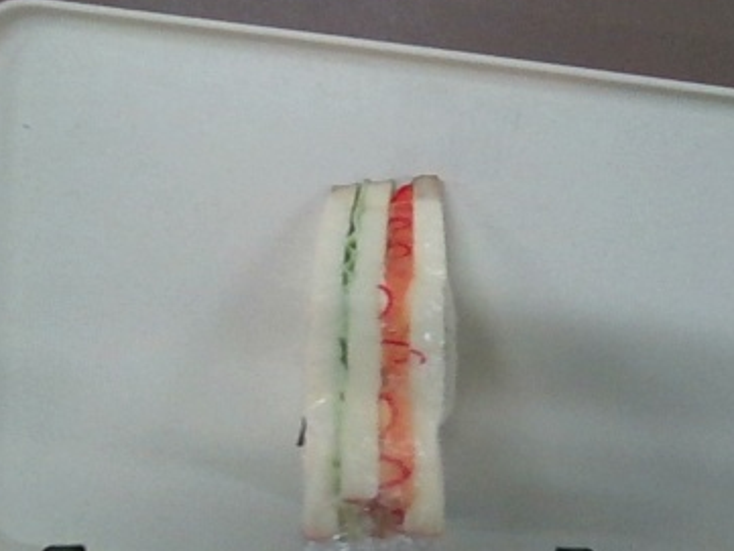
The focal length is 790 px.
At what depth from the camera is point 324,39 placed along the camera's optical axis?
32.2cm

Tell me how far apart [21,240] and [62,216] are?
0.073ft

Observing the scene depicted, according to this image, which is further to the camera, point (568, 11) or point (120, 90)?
point (120, 90)

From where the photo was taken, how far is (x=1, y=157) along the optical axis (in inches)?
13.57

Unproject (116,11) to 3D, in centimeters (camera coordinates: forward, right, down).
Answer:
(32.8, -10.2, -10.8)

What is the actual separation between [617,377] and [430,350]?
0.098 meters

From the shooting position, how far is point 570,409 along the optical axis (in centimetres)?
33.8

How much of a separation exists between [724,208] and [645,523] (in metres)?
0.141

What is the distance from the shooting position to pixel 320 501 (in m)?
0.284

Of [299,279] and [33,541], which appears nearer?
[299,279]

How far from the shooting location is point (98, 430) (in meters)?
0.361

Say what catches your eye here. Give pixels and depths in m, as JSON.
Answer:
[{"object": "tray", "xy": [139, 196], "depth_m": 0.342}, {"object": "sandwich", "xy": [385, 358], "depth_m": 0.287}]

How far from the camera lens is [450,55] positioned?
0.319 meters

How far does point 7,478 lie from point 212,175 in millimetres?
175

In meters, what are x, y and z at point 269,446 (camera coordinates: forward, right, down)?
(0.355, -0.044, 0.077)

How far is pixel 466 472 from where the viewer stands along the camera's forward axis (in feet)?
1.139

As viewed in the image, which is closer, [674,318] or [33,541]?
[674,318]

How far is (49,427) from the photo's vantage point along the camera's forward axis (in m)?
0.363
